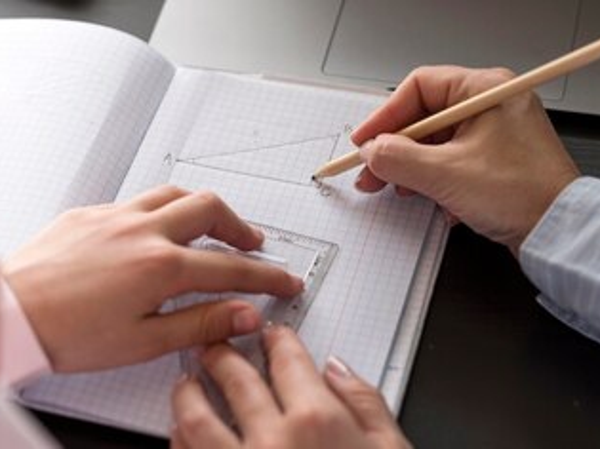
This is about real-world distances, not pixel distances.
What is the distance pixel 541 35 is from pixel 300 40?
183 millimetres

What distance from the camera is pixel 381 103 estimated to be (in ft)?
2.91

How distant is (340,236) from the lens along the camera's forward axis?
0.81 meters

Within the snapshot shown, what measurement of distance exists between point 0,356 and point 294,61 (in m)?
0.34

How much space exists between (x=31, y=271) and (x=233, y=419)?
163 millimetres

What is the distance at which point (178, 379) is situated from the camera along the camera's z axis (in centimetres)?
73

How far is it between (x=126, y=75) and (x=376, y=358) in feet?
0.98

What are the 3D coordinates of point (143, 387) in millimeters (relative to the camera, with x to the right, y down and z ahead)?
(-94, 98, 727)

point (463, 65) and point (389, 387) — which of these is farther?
point (463, 65)

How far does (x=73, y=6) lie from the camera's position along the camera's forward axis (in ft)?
3.23

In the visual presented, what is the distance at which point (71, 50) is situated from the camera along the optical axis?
0.91 m

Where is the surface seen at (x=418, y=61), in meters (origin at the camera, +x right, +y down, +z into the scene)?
(0.09, -0.12, 0.91)

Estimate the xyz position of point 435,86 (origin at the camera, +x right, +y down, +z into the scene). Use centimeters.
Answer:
(9, -9, 83)

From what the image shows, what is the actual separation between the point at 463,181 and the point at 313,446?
22cm

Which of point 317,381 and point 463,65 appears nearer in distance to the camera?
point 317,381

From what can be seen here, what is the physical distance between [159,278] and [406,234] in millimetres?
175

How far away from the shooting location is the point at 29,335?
0.72 meters

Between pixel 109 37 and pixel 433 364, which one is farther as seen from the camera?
pixel 109 37

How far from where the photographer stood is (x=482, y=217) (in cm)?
78

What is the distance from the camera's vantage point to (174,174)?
85 centimetres

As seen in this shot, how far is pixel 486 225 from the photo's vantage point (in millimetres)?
786
